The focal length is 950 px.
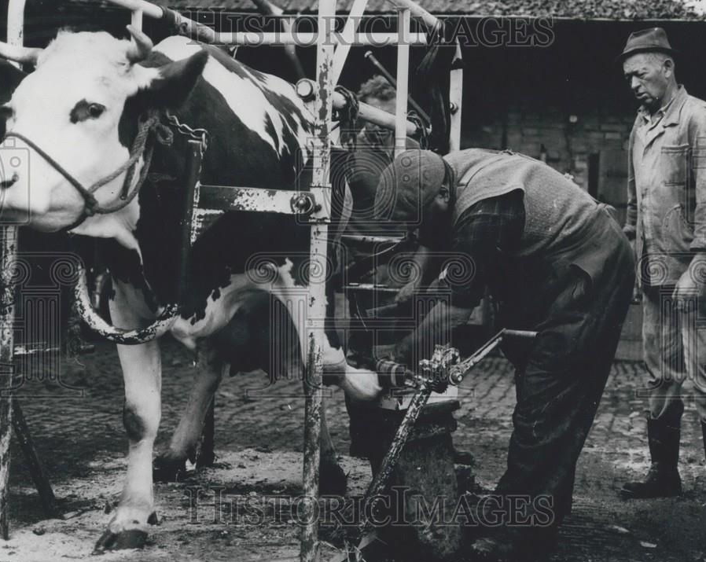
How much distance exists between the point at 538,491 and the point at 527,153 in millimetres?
6385

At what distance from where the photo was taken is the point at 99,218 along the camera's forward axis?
3623mm

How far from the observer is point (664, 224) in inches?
202

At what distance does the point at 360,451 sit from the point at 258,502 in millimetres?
1097

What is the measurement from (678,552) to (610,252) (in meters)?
1.29

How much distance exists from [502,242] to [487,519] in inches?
45.2

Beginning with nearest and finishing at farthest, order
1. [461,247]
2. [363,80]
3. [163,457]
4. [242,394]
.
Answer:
[461,247] → [163,457] → [242,394] → [363,80]

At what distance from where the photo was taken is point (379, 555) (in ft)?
12.4

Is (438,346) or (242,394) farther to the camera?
(242,394)

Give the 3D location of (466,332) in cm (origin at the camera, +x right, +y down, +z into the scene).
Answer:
(48, 22, 398)

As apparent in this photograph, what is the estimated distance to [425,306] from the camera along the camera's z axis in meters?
4.42

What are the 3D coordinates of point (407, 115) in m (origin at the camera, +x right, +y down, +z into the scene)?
(0.31, -0.94, 5.35)

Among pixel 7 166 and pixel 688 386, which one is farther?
pixel 688 386

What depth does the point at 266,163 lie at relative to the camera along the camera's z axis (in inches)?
163

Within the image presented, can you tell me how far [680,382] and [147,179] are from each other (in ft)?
9.72

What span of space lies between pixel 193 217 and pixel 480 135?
6.69 m

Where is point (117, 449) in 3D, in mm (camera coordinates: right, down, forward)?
(-1389, 993, 5615)

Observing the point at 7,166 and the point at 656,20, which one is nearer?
the point at 7,166

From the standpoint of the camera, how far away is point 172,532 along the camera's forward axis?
3.94 metres

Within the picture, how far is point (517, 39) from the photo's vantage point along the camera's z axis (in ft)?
30.4

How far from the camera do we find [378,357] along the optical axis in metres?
4.16

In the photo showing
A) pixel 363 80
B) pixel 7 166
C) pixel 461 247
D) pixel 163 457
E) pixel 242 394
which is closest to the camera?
pixel 7 166

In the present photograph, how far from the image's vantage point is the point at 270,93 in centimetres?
458
